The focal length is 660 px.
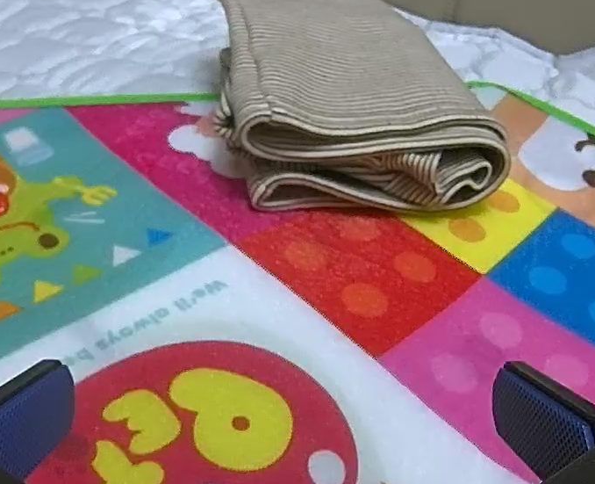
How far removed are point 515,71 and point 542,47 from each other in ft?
0.291

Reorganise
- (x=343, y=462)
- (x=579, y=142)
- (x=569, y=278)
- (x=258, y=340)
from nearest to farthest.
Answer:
1. (x=343, y=462)
2. (x=258, y=340)
3. (x=569, y=278)
4. (x=579, y=142)

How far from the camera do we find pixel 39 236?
1.058 feet

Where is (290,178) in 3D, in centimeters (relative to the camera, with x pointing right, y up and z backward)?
(-0.4, 3.3, -34.7)

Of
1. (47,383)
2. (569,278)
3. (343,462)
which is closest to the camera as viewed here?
(47,383)

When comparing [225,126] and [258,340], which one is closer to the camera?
[258,340]

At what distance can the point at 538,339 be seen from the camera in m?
0.307

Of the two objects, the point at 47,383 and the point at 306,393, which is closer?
the point at 47,383

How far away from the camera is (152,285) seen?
303 millimetres

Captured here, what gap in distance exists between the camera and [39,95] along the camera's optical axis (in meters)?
0.444

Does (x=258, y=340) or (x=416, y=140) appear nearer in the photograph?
(x=258, y=340)

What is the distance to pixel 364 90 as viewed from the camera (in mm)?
361

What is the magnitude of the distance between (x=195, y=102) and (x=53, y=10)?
0.776 ft

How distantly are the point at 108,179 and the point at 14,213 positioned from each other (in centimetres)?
6.0

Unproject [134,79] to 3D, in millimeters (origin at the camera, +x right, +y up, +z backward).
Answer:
(-124, 123, -478)

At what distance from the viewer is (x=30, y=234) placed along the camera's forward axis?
324mm

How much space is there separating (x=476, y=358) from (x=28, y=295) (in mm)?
210

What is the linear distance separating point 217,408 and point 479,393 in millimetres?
115

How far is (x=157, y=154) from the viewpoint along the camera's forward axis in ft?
1.291

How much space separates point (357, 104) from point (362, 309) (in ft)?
0.375

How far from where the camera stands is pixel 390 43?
40.6 cm

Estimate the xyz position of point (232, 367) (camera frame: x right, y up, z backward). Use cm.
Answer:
(-2.7, -5.2, -26.9)

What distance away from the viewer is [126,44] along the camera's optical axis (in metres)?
0.525
